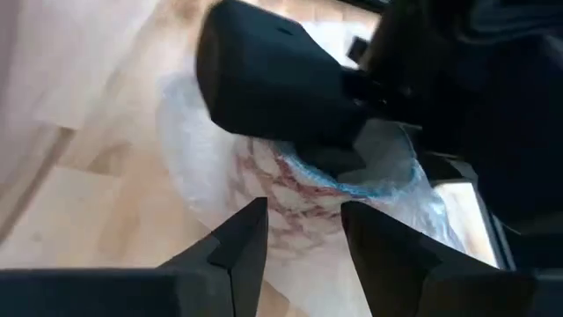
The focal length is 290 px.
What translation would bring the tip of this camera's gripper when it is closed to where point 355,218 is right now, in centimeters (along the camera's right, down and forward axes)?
(1.3, -0.1, -1.7)

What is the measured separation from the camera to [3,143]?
18.9cm

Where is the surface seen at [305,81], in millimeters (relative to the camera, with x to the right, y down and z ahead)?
(7, -26, 92)

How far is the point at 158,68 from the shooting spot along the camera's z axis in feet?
0.86

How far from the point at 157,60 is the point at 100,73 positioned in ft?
0.16

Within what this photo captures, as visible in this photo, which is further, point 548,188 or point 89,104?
point 89,104

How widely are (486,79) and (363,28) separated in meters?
0.36

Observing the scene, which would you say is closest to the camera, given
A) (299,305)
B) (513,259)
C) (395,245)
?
(395,245)

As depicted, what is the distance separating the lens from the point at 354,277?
8.16 inches

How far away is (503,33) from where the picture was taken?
8.8cm

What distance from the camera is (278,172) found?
0.12 metres

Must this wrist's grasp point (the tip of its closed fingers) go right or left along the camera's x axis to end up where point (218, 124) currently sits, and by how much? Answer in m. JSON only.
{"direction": "left", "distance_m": 0.031}

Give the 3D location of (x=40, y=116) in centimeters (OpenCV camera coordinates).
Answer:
(-17.8, -3.3, 20.6)

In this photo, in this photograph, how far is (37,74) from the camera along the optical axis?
0.22 metres

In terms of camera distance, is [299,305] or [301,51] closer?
[301,51]

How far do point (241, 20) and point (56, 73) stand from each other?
8.94 inches

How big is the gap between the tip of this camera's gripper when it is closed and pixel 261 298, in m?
0.10

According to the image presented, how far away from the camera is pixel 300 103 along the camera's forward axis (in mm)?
95

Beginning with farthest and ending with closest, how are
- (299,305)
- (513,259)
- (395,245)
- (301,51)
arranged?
(513,259), (299,305), (301,51), (395,245)

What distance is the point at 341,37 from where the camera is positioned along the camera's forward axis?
376mm

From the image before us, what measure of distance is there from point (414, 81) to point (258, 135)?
65mm

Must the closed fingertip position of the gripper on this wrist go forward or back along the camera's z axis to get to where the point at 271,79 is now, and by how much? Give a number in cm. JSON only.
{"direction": "back", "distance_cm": 2.4}

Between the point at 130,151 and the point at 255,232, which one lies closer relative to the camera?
the point at 255,232

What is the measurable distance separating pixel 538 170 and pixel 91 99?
27.3 centimetres

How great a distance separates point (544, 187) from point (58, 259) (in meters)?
0.23

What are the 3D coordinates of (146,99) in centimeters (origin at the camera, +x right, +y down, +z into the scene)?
(-11.6, -5.3, 23.9)

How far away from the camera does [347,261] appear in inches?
8.34
